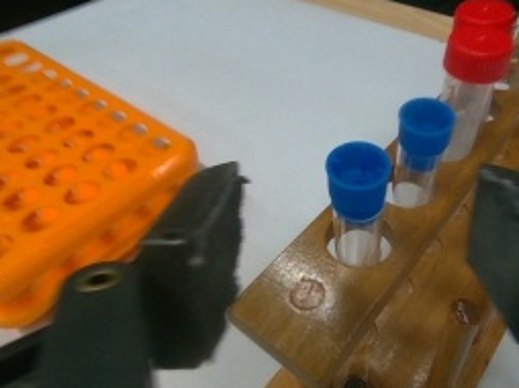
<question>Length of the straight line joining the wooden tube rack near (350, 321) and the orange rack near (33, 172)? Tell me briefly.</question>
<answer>20.0 cm</answer>
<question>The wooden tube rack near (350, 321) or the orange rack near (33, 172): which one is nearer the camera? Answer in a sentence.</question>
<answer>The wooden tube rack sits closer.</answer>
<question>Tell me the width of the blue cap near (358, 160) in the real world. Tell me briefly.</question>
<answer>Approximately 1.2 cm.</answer>
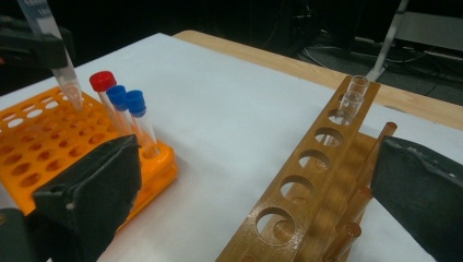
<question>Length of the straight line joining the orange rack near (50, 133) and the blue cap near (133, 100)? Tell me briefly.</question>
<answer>15.1 cm</answer>
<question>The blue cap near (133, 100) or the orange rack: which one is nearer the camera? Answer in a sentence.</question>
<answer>The blue cap sits closer.</answer>
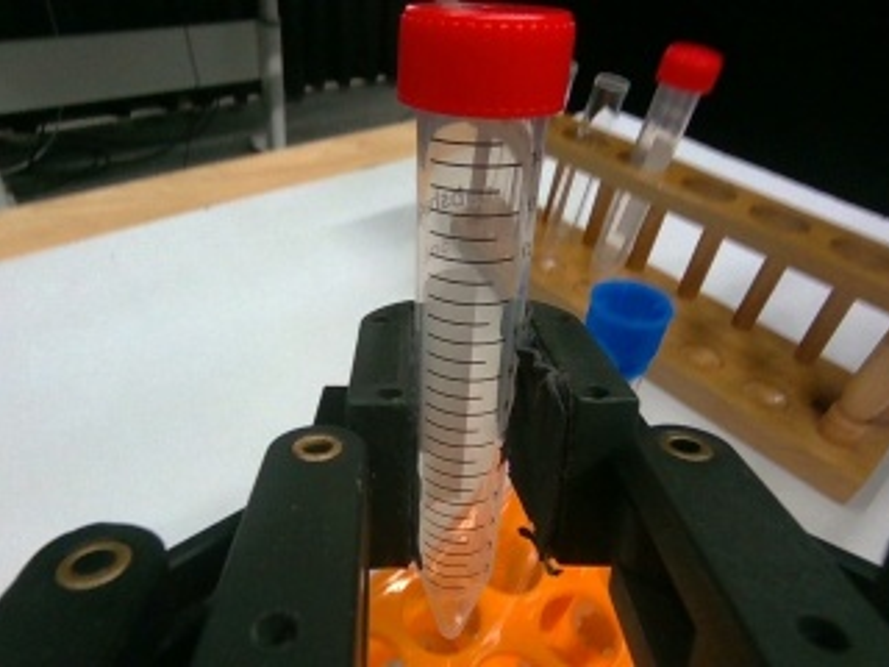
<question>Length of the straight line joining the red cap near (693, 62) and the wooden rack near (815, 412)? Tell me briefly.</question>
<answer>15.0 cm</answer>
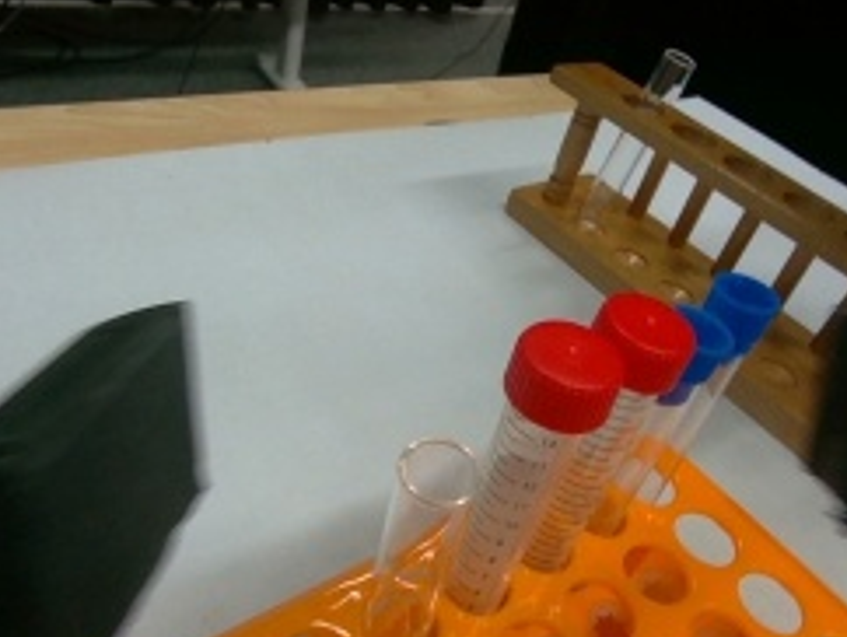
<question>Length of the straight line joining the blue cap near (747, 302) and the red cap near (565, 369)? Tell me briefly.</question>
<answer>6.9 cm</answer>
